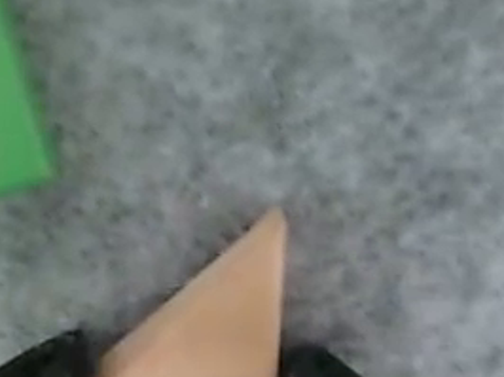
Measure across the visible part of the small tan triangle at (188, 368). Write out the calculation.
Actual span ≈ 2.5 cm
Opposite edges: (98, 362), (278, 374)
Span in the image = √((278 - 98)² + (374 - 362)²) = 180 px
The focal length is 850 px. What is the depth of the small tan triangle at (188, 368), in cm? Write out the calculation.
Distance from the camera = focal length × actual span / span in the image = 850 × 2.5 / 180 = 11.8 cm
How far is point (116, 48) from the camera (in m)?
0.11
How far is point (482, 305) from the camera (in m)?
0.12
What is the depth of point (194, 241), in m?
0.12
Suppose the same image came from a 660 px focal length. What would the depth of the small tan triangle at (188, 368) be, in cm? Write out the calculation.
Distance from the camera = focal length × actual span / span in the image = 660 × 2.5 / 180 = 9.2 cm
